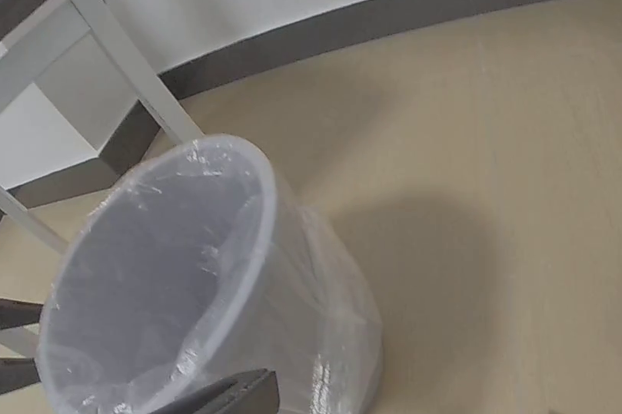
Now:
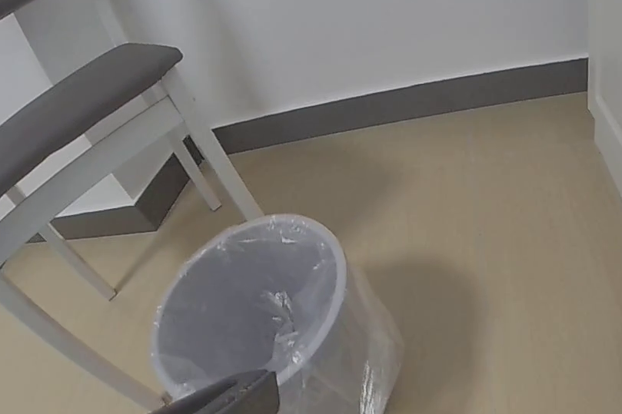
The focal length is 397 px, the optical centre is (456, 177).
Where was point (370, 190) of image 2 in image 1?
[358, 115]
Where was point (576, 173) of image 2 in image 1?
[614, 81]
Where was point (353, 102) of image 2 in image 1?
[338, 15]
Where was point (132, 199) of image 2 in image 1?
[96, 150]
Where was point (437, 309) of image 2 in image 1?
[441, 259]
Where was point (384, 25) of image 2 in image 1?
out of view
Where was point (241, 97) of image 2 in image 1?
[211, 22]
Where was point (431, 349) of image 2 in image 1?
[435, 313]
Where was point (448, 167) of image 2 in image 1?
[453, 81]
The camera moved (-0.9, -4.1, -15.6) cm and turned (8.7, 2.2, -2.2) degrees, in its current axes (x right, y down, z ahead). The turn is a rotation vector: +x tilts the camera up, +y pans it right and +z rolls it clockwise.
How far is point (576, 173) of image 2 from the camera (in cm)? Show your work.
Same point in image 1: (614, 81)
Lens distortion: too large to triangulate
Depth: about 75.9 cm
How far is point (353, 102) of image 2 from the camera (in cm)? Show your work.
Same point in image 1: (338, 15)
Lens distortion: too large to triangulate
Depth: about 97.3 cm
